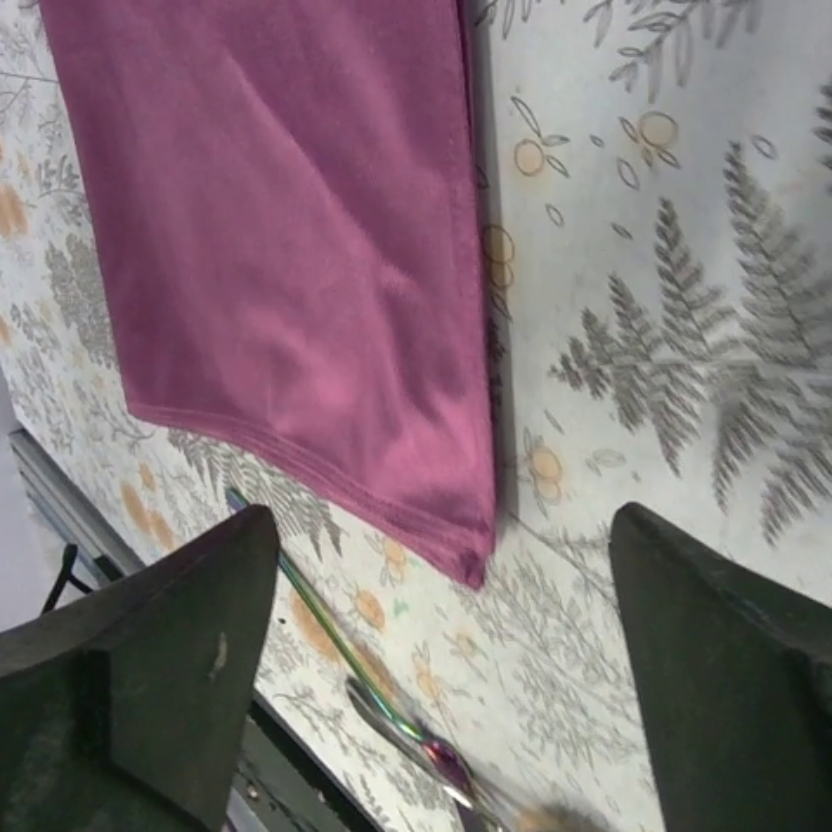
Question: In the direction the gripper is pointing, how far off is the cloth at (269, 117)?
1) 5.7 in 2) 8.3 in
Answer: 1)

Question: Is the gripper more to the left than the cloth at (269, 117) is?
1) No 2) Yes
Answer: 1)

